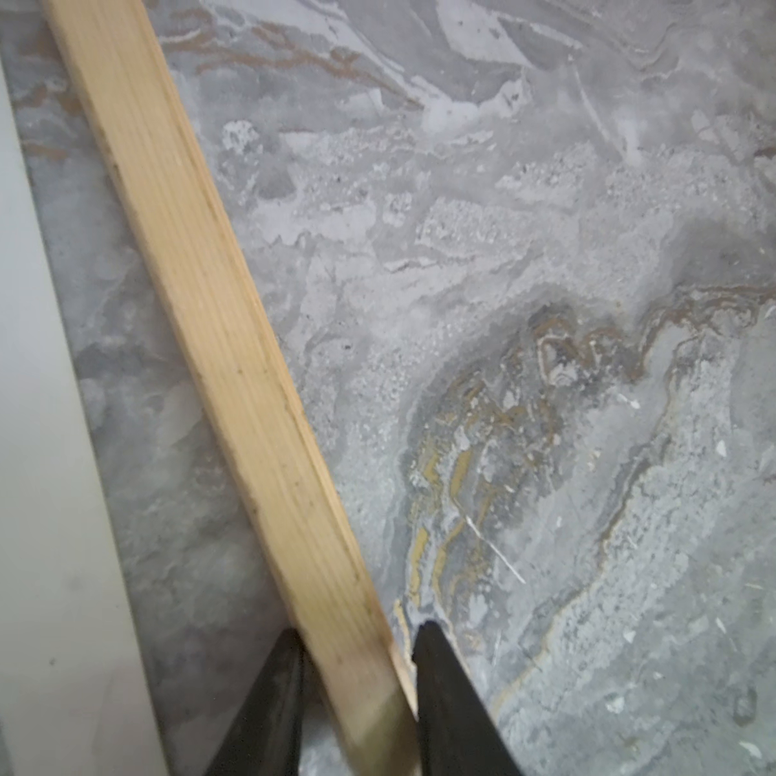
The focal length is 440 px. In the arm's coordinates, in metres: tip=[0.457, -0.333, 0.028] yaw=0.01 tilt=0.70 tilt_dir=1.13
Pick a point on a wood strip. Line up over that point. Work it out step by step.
Wood strip: at (106, 36)
Going straight down, the gripper lands at: (354, 652)
Offset right in the picture ≈ -0.054 m
Offset up in the picture ≈ 0.116 m
Picture right, in the arm's axes = (cos(yaw), sin(yaw)) = (cos(0.01), sin(0.01)) = (1.000, 0.010)
Picture up, in the arm's axes = (-sin(yaw), cos(yaw)) = (-0.010, 1.000)
Move = offset right × picture right + offset up × picture up = -0.054 × (1.000, 0.010) + 0.116 × (-0.010, 1.000) = (-0.055, 0.115) m
Goal = tip + move = (0.457, -0.333) + (-0.055, 0.115) = (0.402, -0.218) m
Distance to move = √((-0.055)² + 0.115²) = 0.127 m
Lined up already (within 0.02 m)? 0.127 ≥ 0.02, so no
